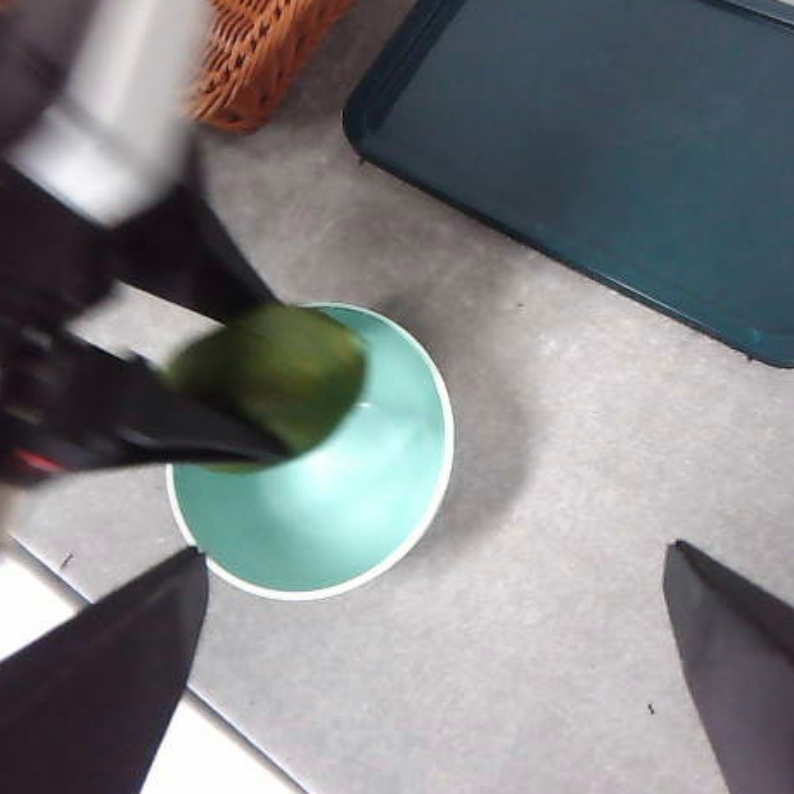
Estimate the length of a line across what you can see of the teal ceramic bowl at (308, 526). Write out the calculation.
True span ≈ 11.4 cm
Edge pixels: (224, 578), (428, 358)
Span in pixels = √((428 - 224)² + (578 - 358)²) = 300 px
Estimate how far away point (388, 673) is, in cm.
33.0
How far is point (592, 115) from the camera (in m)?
0.385
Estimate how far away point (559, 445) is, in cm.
34.3
